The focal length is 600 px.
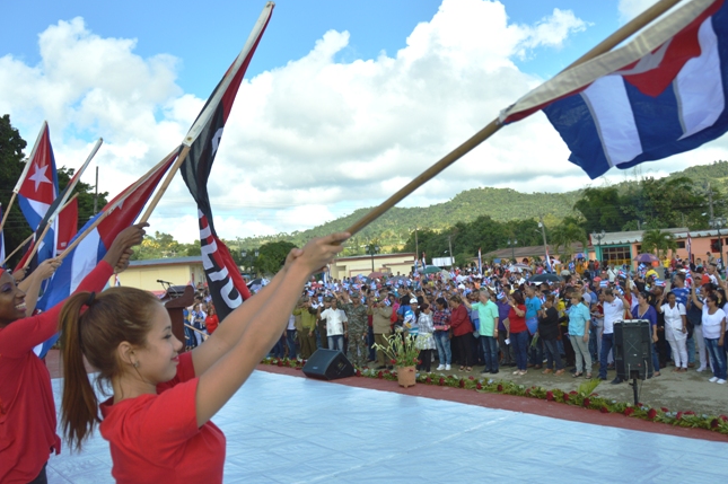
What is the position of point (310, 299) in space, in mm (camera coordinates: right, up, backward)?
(-1483, -1608, -16720)

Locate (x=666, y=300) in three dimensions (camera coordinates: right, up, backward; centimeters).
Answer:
(544, -106, -1068)

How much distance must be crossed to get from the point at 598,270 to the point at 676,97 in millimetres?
24152

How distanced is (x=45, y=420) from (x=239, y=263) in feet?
177

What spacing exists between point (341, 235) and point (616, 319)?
994cm

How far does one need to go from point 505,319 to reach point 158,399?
37.4ft

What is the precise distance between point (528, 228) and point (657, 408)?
223 feet

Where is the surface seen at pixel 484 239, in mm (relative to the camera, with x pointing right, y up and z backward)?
(15064, 287, -74166)

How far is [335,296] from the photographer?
1581 centimetres

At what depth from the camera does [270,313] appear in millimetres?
1459

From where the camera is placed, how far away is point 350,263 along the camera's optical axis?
73.1 metres

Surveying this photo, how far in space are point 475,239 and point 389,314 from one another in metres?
63.2

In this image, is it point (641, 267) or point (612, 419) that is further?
point (641, 267)

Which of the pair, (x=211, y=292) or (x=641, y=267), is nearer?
(x=211, y=292)

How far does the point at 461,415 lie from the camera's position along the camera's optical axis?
7.87 metres

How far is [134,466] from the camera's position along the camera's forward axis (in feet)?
4.92

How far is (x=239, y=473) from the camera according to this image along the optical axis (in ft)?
19.1

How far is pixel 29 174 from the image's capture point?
578 cm

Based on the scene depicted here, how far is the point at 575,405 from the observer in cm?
833

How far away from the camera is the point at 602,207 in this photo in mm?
63243

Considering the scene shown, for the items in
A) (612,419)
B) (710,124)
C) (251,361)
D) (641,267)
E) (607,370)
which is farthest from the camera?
(641,267)

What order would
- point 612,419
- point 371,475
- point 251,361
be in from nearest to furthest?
point 251,361 < point 371,475 < point 612,419

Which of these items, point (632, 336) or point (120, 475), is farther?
point (632, 336)
